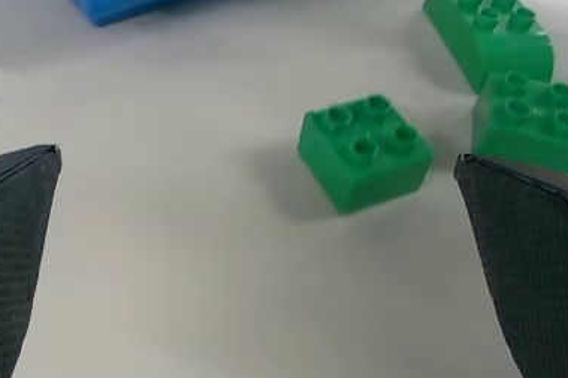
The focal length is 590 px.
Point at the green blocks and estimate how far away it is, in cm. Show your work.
Pixel: (365, 154)
Edge pixels: (310, 169), (418, 133)
Span in pixels = √((418 - 310)² + (169 - 133)²) = 114 px
Real span ≈ 3.8 cm
Depth = focal length × real span / span in pixels = 590 × 3.8 / 114 = 19.7 cm
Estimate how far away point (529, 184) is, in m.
0.083
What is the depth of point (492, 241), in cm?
9.2
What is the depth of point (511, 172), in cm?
8.9
